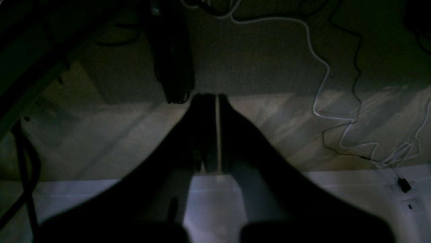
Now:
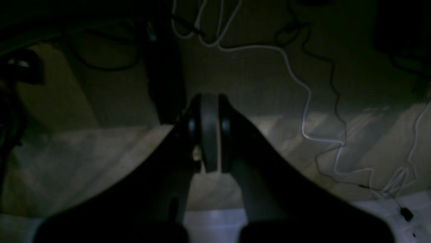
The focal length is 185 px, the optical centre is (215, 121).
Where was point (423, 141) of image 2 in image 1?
out of view
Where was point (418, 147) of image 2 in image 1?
[428, 123]
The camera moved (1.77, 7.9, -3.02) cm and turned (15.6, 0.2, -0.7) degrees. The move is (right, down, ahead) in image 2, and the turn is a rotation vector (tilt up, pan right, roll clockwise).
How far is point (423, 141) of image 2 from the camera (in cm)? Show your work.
In image 1: out of view, so can't triangulate
Depth ≈ 53.8 cm
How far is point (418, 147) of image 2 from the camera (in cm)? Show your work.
In image 1: (428, 123)
Lens distortion: too large to triangulate
Depth ≈ 54.9 cm
